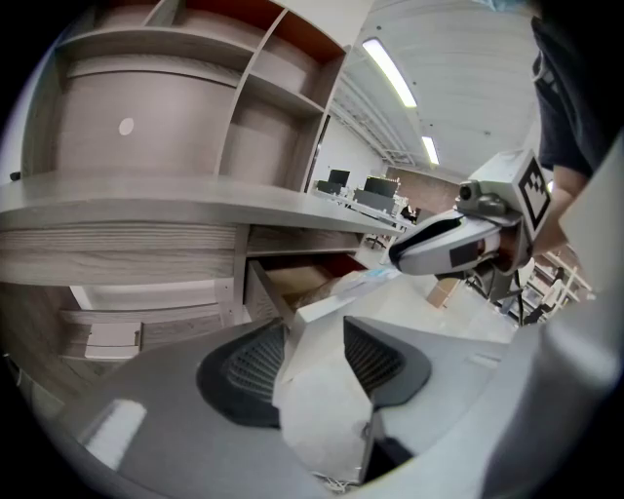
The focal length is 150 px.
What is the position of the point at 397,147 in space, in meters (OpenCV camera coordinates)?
(2.375, -2.866, 3.363)

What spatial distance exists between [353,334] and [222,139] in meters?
0.418

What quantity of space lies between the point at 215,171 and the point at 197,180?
7.20 inches

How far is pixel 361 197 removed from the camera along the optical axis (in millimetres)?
2481

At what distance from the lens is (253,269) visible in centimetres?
14.2

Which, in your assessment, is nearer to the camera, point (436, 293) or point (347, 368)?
point (347, 368)

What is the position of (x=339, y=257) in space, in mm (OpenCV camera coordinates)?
(51, 19, 285)

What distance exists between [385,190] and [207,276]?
2.596 metres

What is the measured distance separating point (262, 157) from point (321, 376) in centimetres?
95.7

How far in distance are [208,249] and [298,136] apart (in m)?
0.525

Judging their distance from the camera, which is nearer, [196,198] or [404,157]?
[196,198]

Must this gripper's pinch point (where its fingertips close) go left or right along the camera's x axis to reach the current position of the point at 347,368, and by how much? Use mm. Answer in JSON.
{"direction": "right", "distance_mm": 166}

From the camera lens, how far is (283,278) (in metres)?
0.236

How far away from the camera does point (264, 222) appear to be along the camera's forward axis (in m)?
0.091

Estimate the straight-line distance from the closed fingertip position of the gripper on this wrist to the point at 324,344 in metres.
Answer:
0.044

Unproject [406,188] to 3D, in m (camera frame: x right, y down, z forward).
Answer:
(3.172, -2.052, 4.362)

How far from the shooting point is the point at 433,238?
0.127 metres

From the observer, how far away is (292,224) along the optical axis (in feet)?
0.346

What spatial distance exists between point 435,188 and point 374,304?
5.462 m

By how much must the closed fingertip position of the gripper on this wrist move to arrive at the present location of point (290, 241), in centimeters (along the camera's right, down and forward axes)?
(-3.4, -6.1, 5.2)

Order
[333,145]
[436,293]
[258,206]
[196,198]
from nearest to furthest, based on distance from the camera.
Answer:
[196,198] < [258,206] < [436,293] < [333,145]

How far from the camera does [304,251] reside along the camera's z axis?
17.8 centimetres

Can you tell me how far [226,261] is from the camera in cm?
12.4

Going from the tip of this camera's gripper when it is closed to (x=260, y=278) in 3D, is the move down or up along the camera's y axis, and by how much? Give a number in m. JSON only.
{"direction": "up", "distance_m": 0.024}

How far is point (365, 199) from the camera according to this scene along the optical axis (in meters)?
2.417

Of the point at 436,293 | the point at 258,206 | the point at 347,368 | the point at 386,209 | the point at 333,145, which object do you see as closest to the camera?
the point at 258,206

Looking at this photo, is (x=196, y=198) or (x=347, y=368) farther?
(x=347, y=368)
